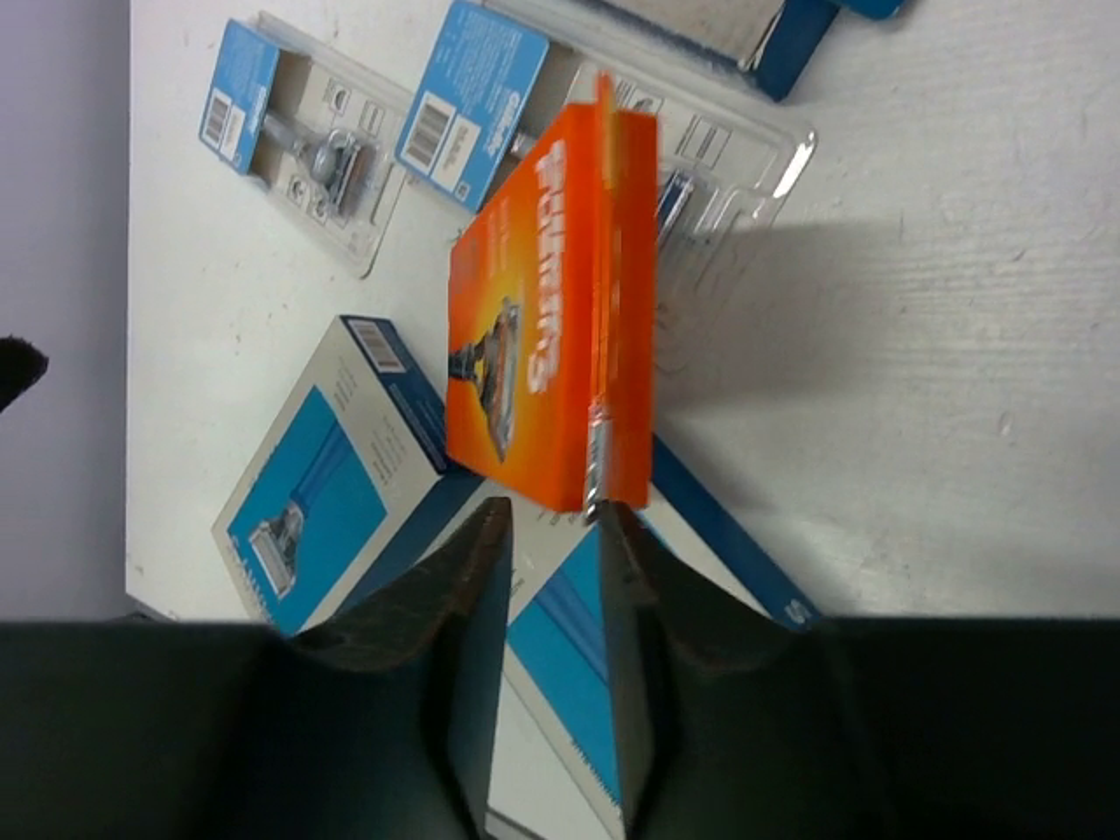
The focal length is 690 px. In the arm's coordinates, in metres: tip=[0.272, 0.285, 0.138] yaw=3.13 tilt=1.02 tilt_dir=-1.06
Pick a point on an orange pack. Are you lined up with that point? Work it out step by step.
Orange pack: pixel (550, 359)
Spot straight below the gripper: (577, 497)
Error right in the picture: about -0.014 m
Error up in the picture: about 0.033 m
Picture right, in the arm's axes = (cos(yaw), sin(yaw)) = (cos(3.13), sin(3.13)) = (-1.000, 0.012)
Picture up, in the arm's axes = (-sin(yaw), cos(yaw)) = (-0.012, -1.000)
Move = error right * picture right + error up * picture up = -0.014 * (-1.000, 0.012) + 0.033 * (-0.012, -1.000) = (0.014, -0.033) m
New position = tip + move = (0.272, 0.285) + (0.014, -0.033) = (0.286, 0.252) m
Length of the move = sqrt(0.014^2 + (-0.033)^2) = 0.036 m
Lined up (within 0.02 m)? 0.036 >= 0.02, so no
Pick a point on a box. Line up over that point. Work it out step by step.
Box: pixel (347, 490)
Spot straight below the gripper: (577, 497)
Error right in the picture: about -0.212 m
Error up in the picture: about -0.026 m
Picture right, in the arm's axes = (cos(yaw), sin(yaw)) = (cos(3.13), sin(3.13)) = (-1.000, 0.012)
Picture up, in the arm's axes = (-sin(yaw), cos(yaw)) = (-0.012, -1.000)
Move = error right * picture right + error up * picture up = -0.212 * (-1.000, 0.012) + (-0.026) * (-0.012, -1.000) = (0.212, 0.023) m
New position = tip + move = (0.272, 0.285) + (0.212, 0.023) = (0.484, 0.308) m
Length of the move = sqrt(0.212^2 + 0.023^2) = 0.213 m
Lined up before the move (within 0.02 m)? 0.213 >= 0.02, so no
